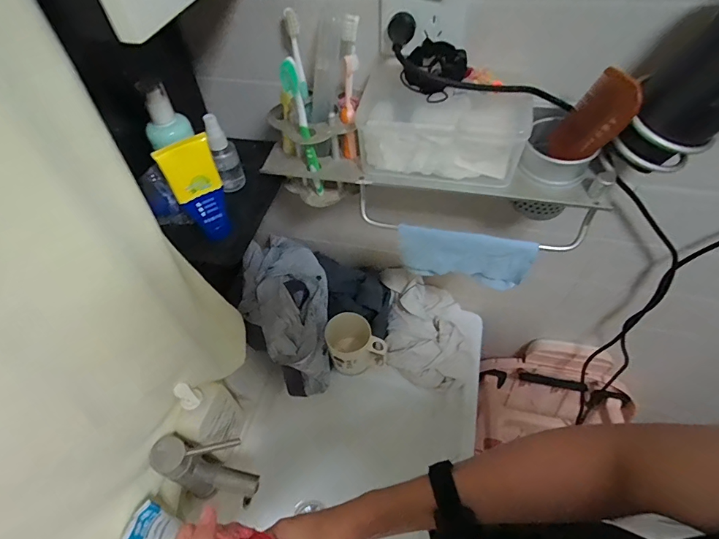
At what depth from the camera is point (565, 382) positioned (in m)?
0.870

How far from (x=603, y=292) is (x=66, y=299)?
74.1 centimetres

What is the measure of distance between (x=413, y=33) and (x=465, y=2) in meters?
0.058

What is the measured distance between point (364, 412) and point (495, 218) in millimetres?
429

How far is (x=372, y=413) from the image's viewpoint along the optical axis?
774 mm

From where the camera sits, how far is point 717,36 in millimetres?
330

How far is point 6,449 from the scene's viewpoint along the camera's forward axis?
0.310 meters

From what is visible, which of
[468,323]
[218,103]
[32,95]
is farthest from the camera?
[468,323]

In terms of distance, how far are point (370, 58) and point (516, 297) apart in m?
0.528

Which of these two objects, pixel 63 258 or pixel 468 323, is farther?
pixel 468 323

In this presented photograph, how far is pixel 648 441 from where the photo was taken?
0.337 meters

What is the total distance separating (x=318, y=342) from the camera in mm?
732

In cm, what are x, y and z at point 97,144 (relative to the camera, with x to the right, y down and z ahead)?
(-21.4, -10.1, 32.2)

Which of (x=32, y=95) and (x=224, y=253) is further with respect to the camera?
(x=224, y=253)

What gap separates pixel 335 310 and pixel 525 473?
447mm

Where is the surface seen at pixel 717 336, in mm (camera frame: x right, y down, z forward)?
(582, 109, 695)

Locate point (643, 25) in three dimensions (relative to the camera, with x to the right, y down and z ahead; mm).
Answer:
(255, -221, 381)

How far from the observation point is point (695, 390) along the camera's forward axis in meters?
0.793

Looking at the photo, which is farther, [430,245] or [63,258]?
[430,245]

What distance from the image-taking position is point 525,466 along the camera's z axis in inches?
14.40

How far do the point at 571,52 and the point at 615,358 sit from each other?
1.867 feet

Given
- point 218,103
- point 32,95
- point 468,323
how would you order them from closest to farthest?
point 32,95 < point 218,103 < point 468,323

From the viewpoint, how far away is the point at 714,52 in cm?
35.1
